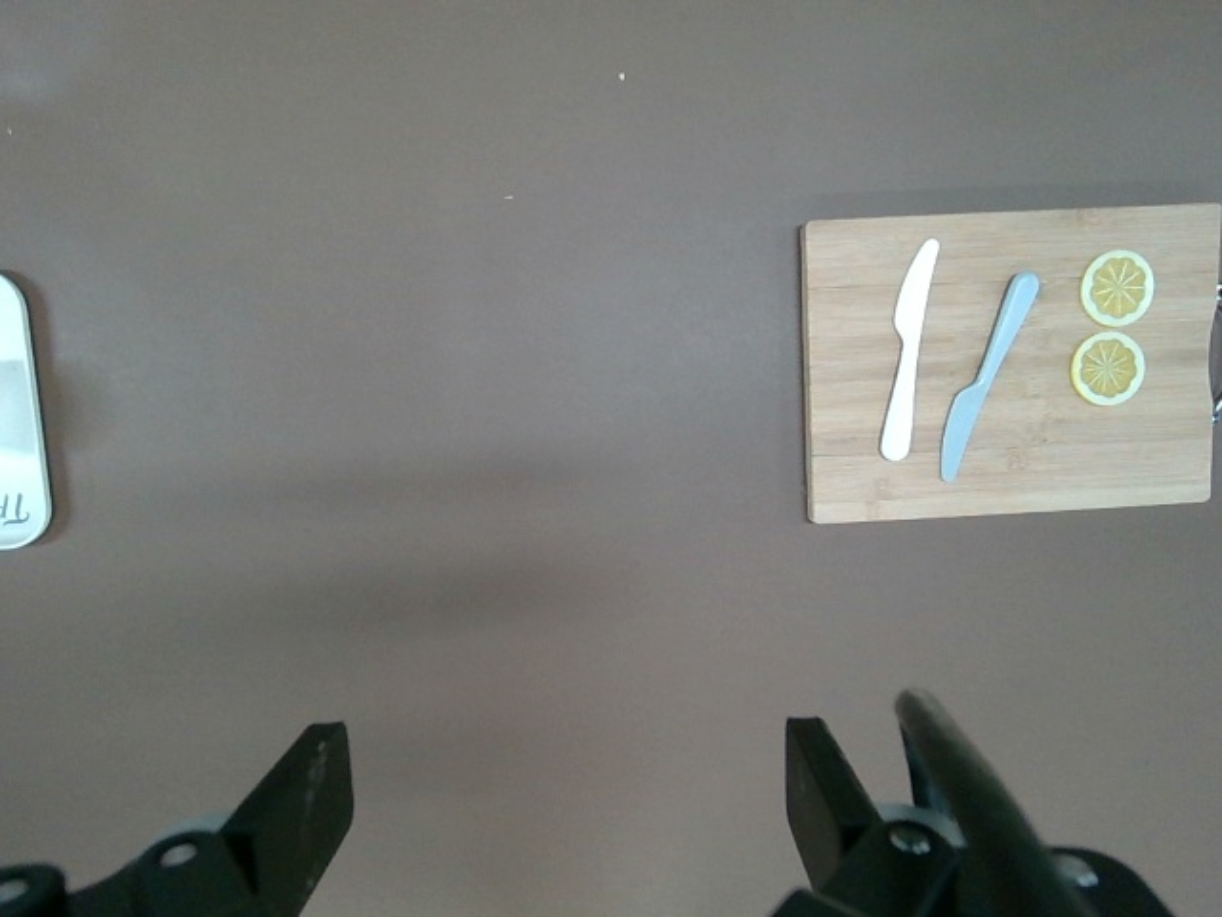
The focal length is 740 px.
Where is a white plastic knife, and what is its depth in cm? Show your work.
Location: (913, 291)
Edges: (890, 459), (921, 247)
Apparent span = √((921 − 890)² + (459 − 247)²) = 214 px
True span ≈ 16.5 cm
Depth = focal length × true span / apparent span = 740 × 16.5 / 214 = 57.1 cm
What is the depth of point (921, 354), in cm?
57.8
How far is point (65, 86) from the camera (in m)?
0.557
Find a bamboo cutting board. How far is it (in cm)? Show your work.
Location: (1045, 449)
Edges: (1008, 212), (1020, 511)
Apparent span = √((1020 − 1008)² + (511 − 212)²) = 299 px
True span ≈ 23.7 cm
Depth = focal length × true span / apparent span = 740 × 23.7 / 299 = 58.7 cm
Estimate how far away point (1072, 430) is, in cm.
59.0
